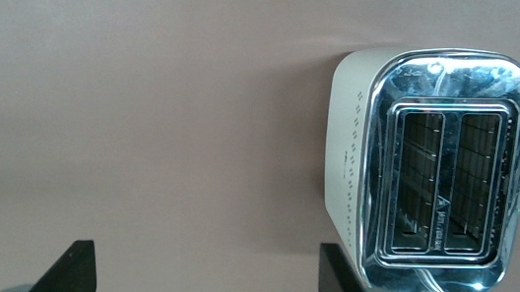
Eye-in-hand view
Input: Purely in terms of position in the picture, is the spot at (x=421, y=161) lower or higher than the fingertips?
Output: higher
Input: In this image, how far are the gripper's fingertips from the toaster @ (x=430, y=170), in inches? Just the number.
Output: 11.0
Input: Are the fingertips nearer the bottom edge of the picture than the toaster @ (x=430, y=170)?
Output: yes
